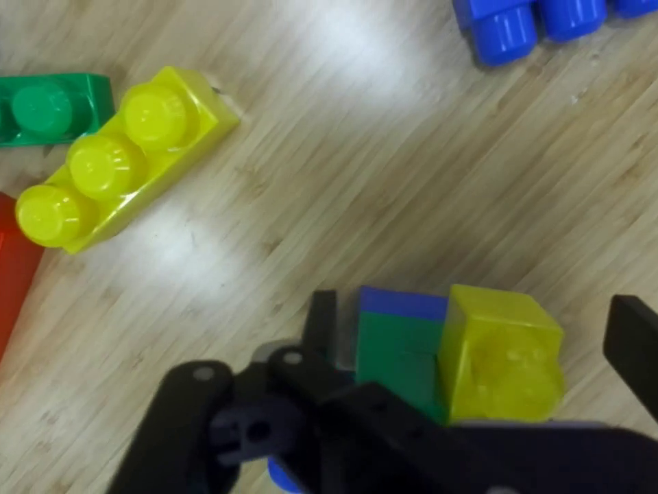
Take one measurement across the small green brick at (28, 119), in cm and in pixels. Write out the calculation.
Actual span: about 3.1 cm
Edges: (27, 75), (30, 145)
Apparent span = sqrt((30 - 27)^2 + (145 - 75)^2) = 70 px
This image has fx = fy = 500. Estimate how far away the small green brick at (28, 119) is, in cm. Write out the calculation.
Distance from the camera = focal length * actual span / apparent span = 500 * 3.1 / 70 = 22.1 cm
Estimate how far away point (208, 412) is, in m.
0.096
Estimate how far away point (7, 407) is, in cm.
29.2
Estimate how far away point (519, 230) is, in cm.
26.7
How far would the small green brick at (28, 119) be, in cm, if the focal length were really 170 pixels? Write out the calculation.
Distance from the camera = focal length * actual span / apparent span = 170 * 3.1 / 70 = 7.5 cm
